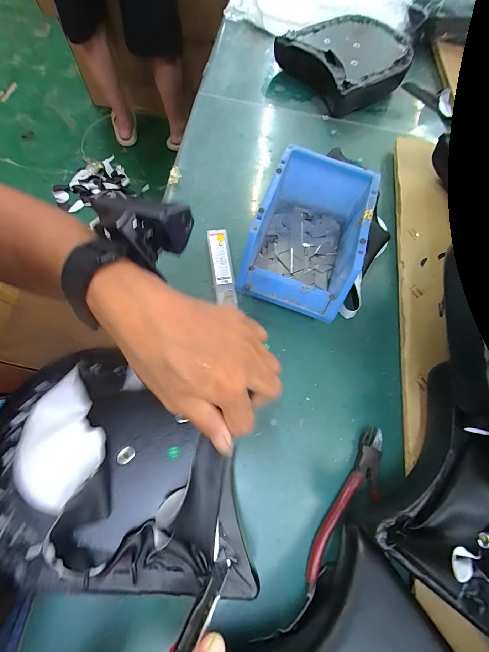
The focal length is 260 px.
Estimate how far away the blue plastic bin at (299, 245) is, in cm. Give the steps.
Edge pixels: (337, 159), (287, 309)
Actual size ≈ 18.7 cm
Size in the image = sqrt((337 - 287)^2 + (309 - 159)^2) = 158 px
Depth = focal length * actual size / size in the image = 260 * 18.7 / 158 = 30.8 cm
